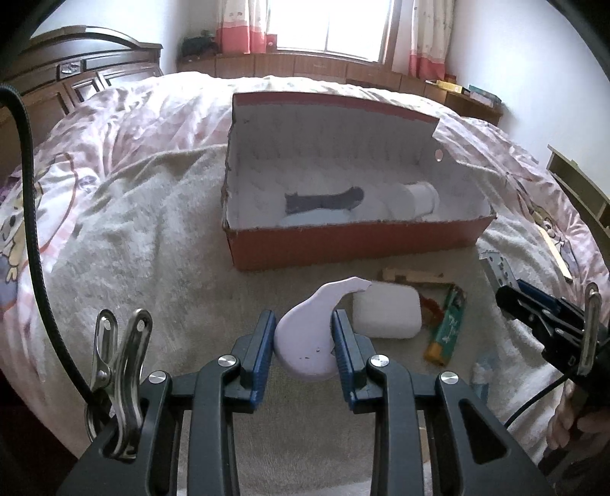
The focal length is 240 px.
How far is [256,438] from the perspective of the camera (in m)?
0.11

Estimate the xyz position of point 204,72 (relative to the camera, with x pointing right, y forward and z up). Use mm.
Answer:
(-966, 1577, 1770)

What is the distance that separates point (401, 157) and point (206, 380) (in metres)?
0.36

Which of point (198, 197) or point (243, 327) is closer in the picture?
point (243, 327)

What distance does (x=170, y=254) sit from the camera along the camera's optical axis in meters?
0.18

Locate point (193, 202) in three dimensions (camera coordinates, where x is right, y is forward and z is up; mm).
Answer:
(-118, 223, 57)

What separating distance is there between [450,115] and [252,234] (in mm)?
864

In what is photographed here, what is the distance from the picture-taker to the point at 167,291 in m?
0.16

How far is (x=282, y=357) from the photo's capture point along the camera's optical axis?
0.10m

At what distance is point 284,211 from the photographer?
8.82 inches

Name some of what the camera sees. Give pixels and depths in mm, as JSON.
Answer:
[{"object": "red cardboard box", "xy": [354, 244], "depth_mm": 184}, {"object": "green lighter", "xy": [448, 324], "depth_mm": 161}, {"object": "white block", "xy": [387, 312], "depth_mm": 158}, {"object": "white cylinder", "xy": [419, 194], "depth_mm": 209}, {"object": "beige blanket", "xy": [152, 237], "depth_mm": 188}]

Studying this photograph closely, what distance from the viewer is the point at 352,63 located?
1703 millimetres

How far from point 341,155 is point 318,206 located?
12.9 cm

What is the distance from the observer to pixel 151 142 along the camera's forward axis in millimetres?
305

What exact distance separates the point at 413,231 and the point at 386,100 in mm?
514

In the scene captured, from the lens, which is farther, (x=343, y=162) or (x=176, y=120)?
(x=176, y=120)

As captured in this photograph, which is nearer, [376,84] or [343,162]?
[343,162]

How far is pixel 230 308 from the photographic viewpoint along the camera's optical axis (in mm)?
164
